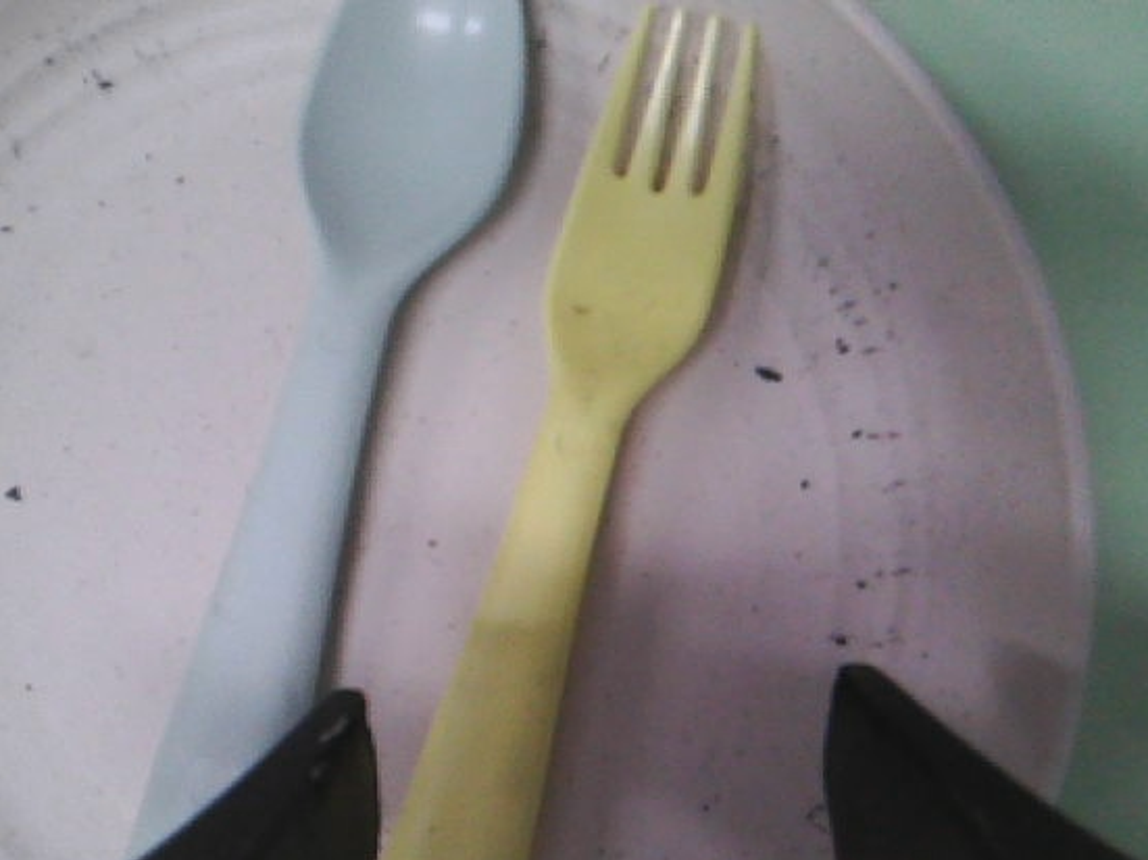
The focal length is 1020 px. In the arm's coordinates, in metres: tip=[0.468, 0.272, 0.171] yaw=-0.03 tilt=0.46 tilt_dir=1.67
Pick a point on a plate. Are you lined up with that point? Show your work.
Plate: at (851, 484)
Going straight down, the gripper lands at: (632, 712)
Error right in the picture ≈ 0.034 m
Error up in the picture ≈ 0.033 m
Picture right, in the arm's axes = (cos(yaw), sin(yaw)) = (cos(-0.03), sin(-0.03)) = (1.000, -0.030)
Picture up, in the arm's axes = (-sin(yaw), cos(yaw)) = (0.030, 1.000)
Move = error right × picture right + error up × picture up = 0.034 × (1.000, -0.030) + 0.033 × (0.030, 1.000) = (0.035, 0.032) m
New position = tip + move = (0.468, 0.272) + (0.035, 0.032) = (0.503, 0.304) m
Length of the move = √(0.035² + 0.032²) = 0.047 m
Lined up (within 0.02 m)? 0.047 ≥ 0.02, so no
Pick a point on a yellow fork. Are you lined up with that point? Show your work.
Yellow fork: at (636, 265)
Going straight down, the gripper lands at: (632, 712)
Error right in the picture ≈ 0.003 m
Error up in the picture ≈ 0.066 m
Picture right, in the arm's axes = (cos(yaw), sin(yaw)) = (cos(-0.03), sin(-0.03)) = (1.000, -0.030)
Picture up, in the arm's axes = (-sin(yaw), cos(yaw)) = (0.030, 1.000)
Move = error right × picture right + error up × picture up = 0.003 × (1.000, -0.030) + 0.066 × (0.030, 1.000) = (0.005, 0.066) m
New position = tip + move = (0.468, 0.272) + (0.005, 0.066) = (0.473, 0.338) m
Length of the move = √(0.005² + 0.066²) = 0.066 m
Lined up (within 0.02 m)? 0.066 ≥ 0.02, so no
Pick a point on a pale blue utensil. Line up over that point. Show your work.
Pale blue utensil: at (415, 113)
Going straight down, the gripper lands at: (632, 712)
Error right in the picture ≈ -0.031 m
Error up in the picture ≈ 0.092 m
Picture right, in the arm's axes = (cos(yaw), sin(yaw)) = (cos(-0.03), sin(-0.03)) = (1.000, -0.030)
Picture up, in the arm's axes = (-sin(yaw), cos(yaw)) = (0.030, 1.000)
Move = error right × picture right + error up × picture up = -0.031 × (1.000, -0.030) + 0.092 × (0.030, 1.000) = (-0.028, 0.093) m
New position = tip + move = (0.468, 0.272) + (-0.028, 0.093) = (0.440, 0.365) m
Length of the move = √((-0.028)² + 0.093²) = 0.097 m
Lined up before the move (within 0.02 m)? 0.097 ≥ 0.02, so no
